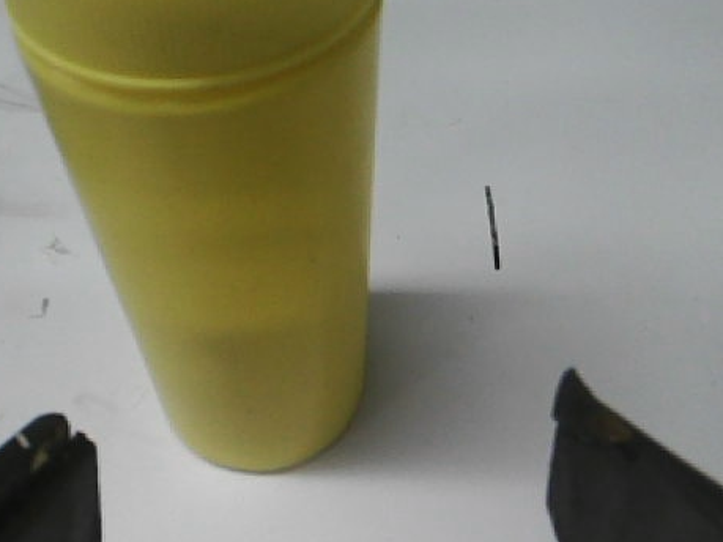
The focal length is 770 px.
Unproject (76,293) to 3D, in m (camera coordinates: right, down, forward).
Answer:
(-0.098, 0.008, 0.262)

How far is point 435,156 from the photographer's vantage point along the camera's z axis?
0.306 meters

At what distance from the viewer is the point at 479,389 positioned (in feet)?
0.803

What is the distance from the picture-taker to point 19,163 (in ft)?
0.976

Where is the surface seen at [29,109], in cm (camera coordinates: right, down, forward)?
(-13.9, -6.8, 31.6)

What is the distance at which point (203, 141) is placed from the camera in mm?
123

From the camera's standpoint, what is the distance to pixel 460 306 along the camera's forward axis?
10.38 inches

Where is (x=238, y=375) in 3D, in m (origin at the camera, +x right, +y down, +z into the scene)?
(-0.029, 0.025, 0.184)

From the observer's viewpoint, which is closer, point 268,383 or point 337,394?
point 268,383

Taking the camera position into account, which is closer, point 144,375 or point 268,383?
point 268,383

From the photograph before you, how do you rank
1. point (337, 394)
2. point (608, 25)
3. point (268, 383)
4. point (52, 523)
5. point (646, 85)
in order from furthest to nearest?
point (608, 25) → point (646, 85) → point (337, 394) → point (268, 383) → point (52, 523)

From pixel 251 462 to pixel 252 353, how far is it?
0.057 m

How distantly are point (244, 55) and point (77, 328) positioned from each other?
16.9 cm

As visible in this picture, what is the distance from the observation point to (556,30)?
0.353 m

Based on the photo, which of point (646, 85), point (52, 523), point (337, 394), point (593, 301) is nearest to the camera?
point (52, 523)

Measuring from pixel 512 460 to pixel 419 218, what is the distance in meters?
0.095

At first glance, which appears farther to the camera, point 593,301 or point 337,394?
point 593,301

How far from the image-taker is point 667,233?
28.5 centimetres

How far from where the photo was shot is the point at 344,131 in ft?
0.436

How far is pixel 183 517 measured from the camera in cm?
21.8

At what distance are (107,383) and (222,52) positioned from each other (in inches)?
6.27

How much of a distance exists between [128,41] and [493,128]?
22.6 cm

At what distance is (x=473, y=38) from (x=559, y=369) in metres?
0.167
